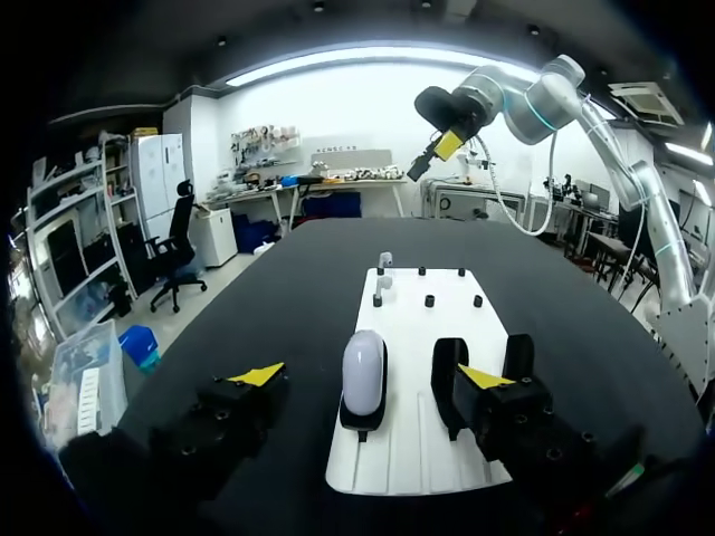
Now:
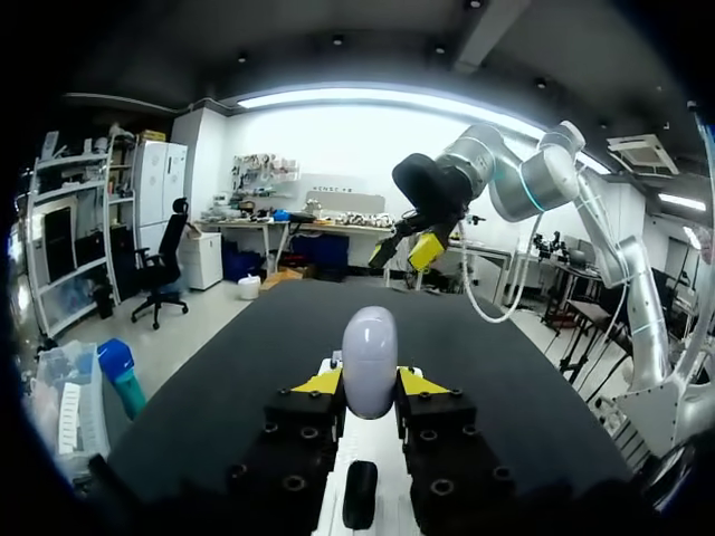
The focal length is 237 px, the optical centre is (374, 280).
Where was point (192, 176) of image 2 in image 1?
[192, 161]
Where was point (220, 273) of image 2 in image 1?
[234, 246]
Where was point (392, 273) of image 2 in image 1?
hidden
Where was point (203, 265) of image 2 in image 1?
[216, 241]
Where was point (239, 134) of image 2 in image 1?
[232, 112]
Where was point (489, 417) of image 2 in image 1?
[543, 312]
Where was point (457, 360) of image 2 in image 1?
[496, 267]
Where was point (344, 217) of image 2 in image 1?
[353, 173]
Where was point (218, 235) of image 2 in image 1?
[227, 210]
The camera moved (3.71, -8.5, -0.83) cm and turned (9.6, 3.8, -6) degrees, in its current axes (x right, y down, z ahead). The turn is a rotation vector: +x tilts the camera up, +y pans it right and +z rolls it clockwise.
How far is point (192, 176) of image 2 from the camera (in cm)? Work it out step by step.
Match in image 1: (192, 161)
Lens distortion: too large to triangulate
Depth ≈ 233.8 cm
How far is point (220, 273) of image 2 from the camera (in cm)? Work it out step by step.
Match in image 1: (234, 246)
Lens distortion: too large to triangulate
Depth ≈ 247.8 cm
